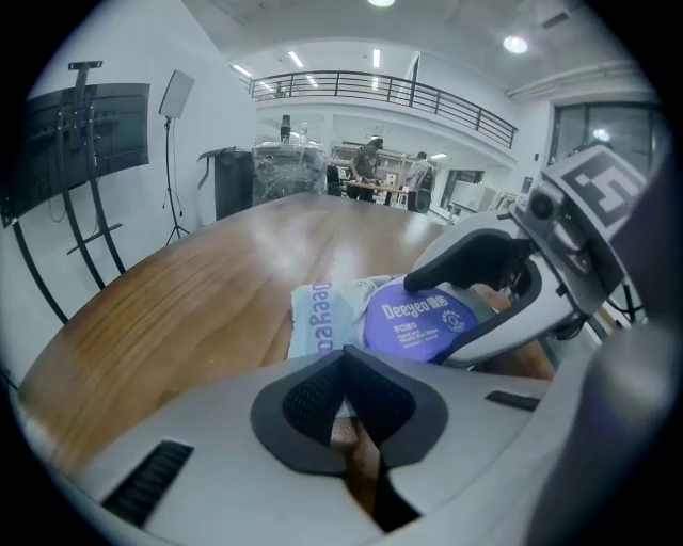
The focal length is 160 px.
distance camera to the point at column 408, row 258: 28.6cm
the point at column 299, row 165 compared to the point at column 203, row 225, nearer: the point at column 299, row 165
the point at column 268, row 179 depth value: 104.6cm
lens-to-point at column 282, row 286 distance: 17.8cm
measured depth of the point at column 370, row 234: 36.2cm
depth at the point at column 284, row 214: 39.1cm
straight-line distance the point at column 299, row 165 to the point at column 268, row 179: 25.6cm
